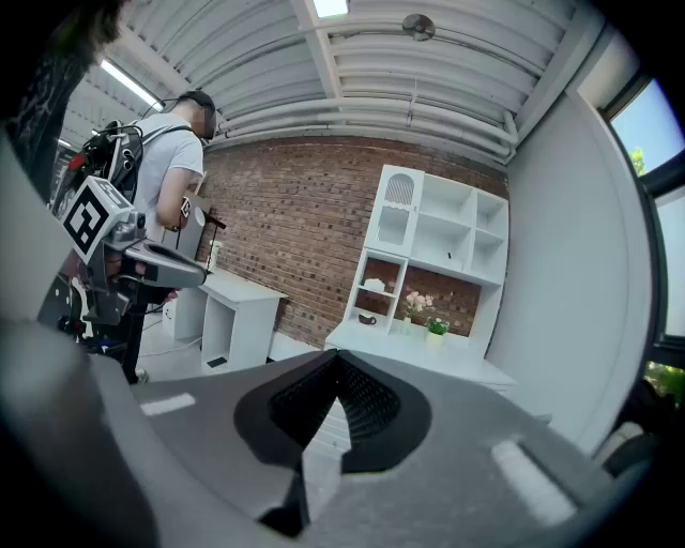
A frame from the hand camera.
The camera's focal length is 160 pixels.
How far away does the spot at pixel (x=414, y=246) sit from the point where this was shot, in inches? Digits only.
46.6
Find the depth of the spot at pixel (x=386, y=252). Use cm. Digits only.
98.3
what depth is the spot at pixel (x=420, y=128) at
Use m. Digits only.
1.157
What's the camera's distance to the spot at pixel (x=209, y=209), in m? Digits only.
1.690
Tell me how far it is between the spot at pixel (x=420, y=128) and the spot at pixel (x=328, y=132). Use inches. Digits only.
39.0
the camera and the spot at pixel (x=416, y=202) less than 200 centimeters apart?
Yes
